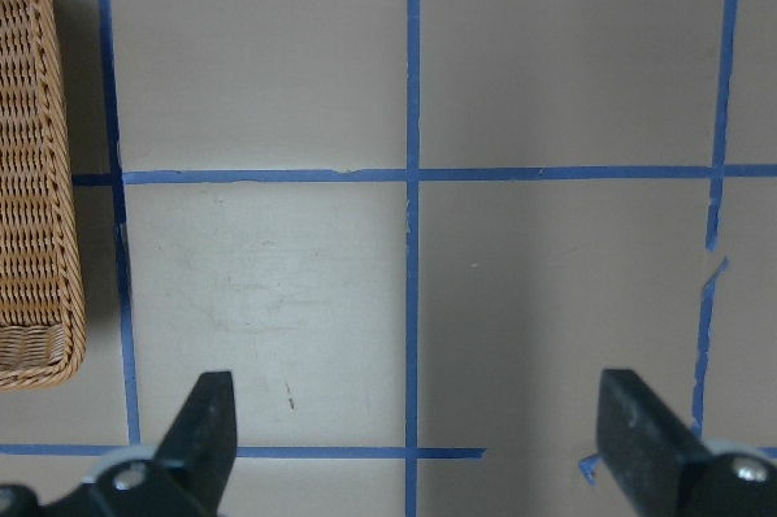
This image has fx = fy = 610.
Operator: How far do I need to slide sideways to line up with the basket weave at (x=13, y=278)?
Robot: 30.3 centimeters to the left
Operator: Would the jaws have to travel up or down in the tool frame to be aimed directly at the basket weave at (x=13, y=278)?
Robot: down
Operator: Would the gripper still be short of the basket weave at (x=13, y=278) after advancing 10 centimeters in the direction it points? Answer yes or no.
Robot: yes
